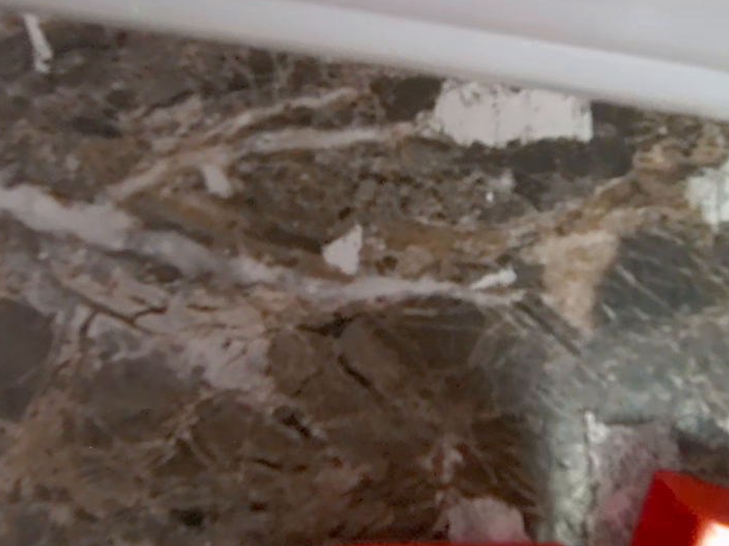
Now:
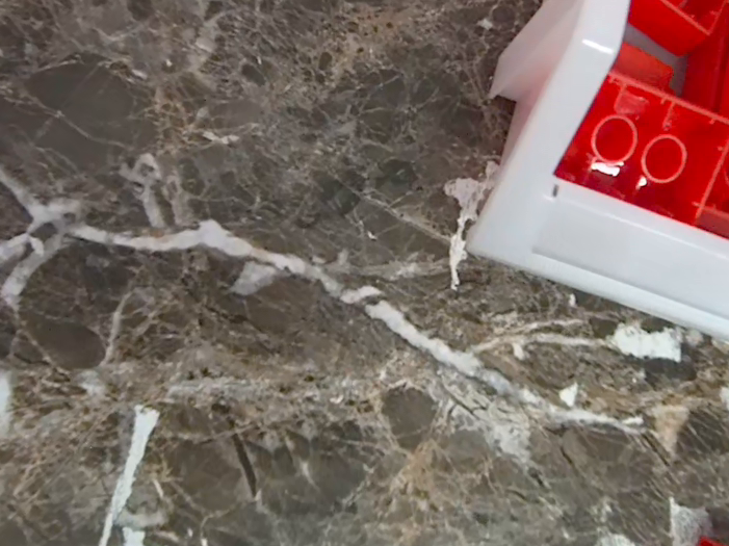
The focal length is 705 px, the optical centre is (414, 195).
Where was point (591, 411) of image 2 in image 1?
[398, 276]
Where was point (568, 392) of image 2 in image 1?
[342, 246]
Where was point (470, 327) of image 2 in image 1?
[96, 147]
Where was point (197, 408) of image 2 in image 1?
out of view
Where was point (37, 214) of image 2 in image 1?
out of view
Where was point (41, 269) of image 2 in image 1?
out of view
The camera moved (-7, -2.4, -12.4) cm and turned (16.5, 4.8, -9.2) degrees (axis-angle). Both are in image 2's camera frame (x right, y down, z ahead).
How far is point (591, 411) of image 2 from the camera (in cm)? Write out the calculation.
Match in image 1: (398, 276)
Lens distortion: small, but non-square pixels can throw off triangulation
Estimated depth ≈ 22.1 cm
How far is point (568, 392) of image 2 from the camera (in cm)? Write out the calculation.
Match in image 1: (342, 246)
Lens distortion: small, but non-square pixels can throw off triangulation
Estimated depth ≈ 22.0 cm
